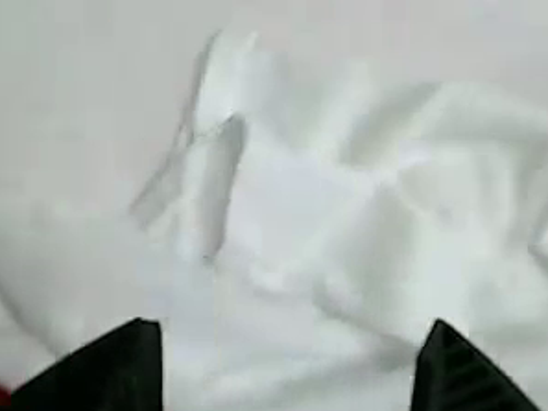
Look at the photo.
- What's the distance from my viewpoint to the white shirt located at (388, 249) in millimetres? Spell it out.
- Three hundred thirty-nine millimetres.
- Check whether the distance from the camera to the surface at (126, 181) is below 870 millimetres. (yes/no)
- Yes.
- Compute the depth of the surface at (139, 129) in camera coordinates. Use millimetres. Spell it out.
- Three hundred seventy-seven millimetres.
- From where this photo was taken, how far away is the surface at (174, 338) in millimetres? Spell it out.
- Three hundred forty-six millimetres.
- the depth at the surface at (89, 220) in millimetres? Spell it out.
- Three hundred sixty-nine millimetres.
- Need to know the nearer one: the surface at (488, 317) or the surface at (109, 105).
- The surface at (488, 317).
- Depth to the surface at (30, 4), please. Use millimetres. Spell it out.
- Four hundred nine millimetres.
